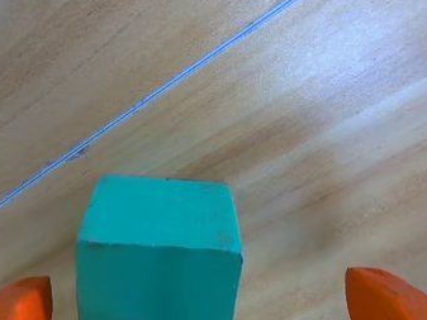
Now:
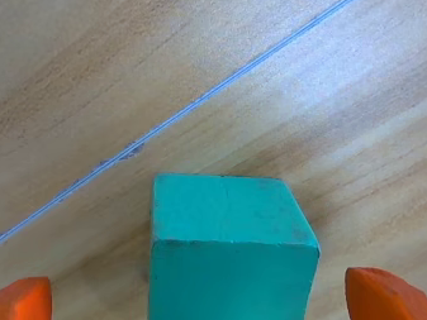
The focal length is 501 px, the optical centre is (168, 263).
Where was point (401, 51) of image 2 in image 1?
[341, 57]
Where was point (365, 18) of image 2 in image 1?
[303, 24]
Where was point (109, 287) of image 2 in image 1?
[62, 286]
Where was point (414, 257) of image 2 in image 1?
[368, 265]
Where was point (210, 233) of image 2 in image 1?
[134, 236]
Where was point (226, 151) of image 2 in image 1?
[170, 154]
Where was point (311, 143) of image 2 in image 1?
[255, 148]
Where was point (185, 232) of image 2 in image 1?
[109, 234]
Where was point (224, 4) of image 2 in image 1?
[160, 9]
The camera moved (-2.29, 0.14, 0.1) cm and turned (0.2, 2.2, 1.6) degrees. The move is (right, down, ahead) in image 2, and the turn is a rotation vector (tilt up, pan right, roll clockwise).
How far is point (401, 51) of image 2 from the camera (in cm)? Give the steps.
Match in image 1: (341, 57)
Lens distortion: small
Corrected for the turn = (341, 57) rotated by (-0.2, -2.2, -1.6) degrees = (314, 57)
Disparity in x = 314 - 401 = -87 px
Pixels from centre = 314 - 168 = 146 px
Depth = (focal length * move right - pixels from centre * move ahead) / disparity = (501 * (-2.29) - 146 * 0.1) / (-87) = (-1147.29 - 14.6) / (-87) = -1161.89 / (-87) = 13.4 cm
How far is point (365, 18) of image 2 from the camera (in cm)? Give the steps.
Match in image 1: (303, 24)
Lens distortion: small
Corrected for the turn = (303, 24) rotated by (-0.2, -2.2, -1.6) degrees = (276, 25)
Disparity in x = 276 - 365 = -89 px
Pixels from centre = 276 - 168 = 108 px
Depth = (focal length * move right - pixels from centre * move ahead) / disparity = (501 * (-2.29) - 108 * 0.1) / (-89) = (-1147.29 - 10.8) / (-89) = -1158.09 / (-89) = 13.0 cm
